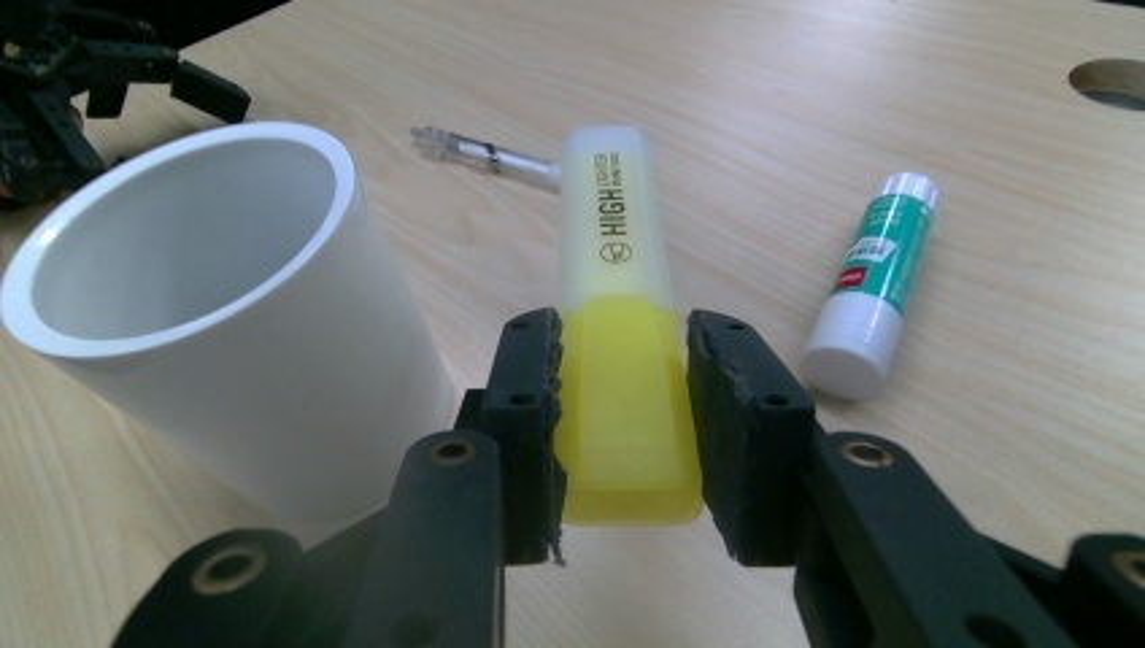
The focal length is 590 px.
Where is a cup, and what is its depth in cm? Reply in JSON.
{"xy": [209, 290], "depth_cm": 19.1}
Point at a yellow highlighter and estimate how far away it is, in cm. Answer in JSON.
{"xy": [625, 430], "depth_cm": 9.4}
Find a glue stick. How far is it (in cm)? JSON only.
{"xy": [851, 344], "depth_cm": 17.9}
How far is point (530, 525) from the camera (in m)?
0.08
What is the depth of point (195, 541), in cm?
19.3
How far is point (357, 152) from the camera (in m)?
0.34
